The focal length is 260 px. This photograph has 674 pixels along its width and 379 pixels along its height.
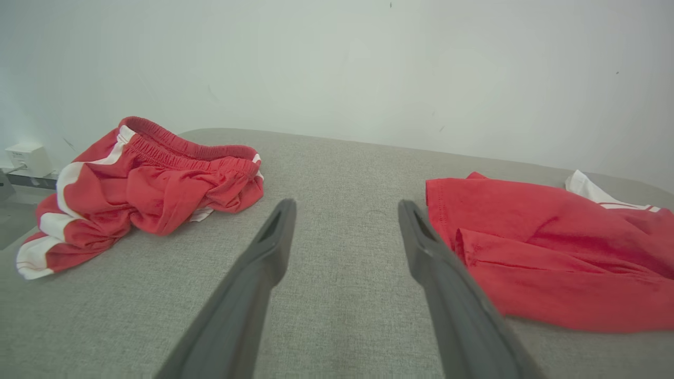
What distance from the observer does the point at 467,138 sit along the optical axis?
667mm

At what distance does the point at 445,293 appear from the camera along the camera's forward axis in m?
0.070

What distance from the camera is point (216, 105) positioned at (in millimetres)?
648

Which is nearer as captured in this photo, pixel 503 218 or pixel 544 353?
pixel 544 353

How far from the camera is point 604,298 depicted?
205mm

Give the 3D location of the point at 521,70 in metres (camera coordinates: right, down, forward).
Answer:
(0.426, -0.308, 0.576)

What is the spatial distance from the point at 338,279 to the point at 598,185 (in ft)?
1.689

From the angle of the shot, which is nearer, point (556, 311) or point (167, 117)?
point (556, 311)

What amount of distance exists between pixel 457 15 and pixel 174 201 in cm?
64.2

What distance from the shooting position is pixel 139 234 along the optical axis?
0.241 meters

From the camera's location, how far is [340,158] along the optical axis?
40.8 cm

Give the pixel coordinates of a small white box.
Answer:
(26,157)

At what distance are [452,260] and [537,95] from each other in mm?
745

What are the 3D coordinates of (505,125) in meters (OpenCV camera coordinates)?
(0.432, -0.197, 0.645)

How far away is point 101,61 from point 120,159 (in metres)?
0.584

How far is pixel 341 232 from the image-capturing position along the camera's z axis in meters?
0.264

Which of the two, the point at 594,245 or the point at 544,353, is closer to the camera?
the point at 544,353

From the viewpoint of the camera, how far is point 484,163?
451 mm
